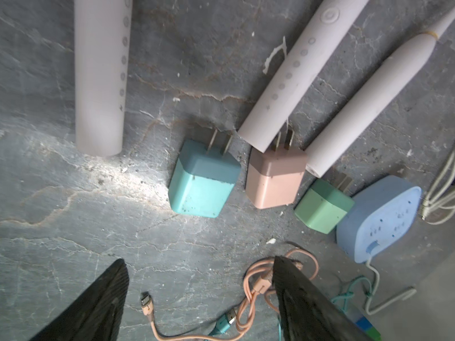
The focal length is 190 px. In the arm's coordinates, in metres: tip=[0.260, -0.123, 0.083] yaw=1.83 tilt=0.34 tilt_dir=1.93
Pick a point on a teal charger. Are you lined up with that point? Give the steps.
Teal charger: pixel (202, 180)
Spot straight below the gripper: (179, 210)
Offset right in the image ~ 0.016 m
Offset up in the image ~ 0.023 m
Image right, in the arm's axes = (cos(yaw), sin(yaw)) = (cos(1.83), sin(1.83)) = (-0.256, 0.967)
Image up, in the arm's axes = (-sin(yaw), cos(yaw)) = (-0.967, -0.256)
Move = offset right * image right + offset up * image up = 0.016 * (-0.256, 0.967) + 0.023 * (-0.967, -0.256) = (-0.026, 0.010) m
Target = tip + move = (0.260, -0.123) + (-0.026, 0.010) = (0.234, -0.113) m
Length of the move = sqrt((-0.026)**2 + 0.010**2) = 0.028 m
Lined up (within 0.02 m)? 0.028 >= 0.02, so no
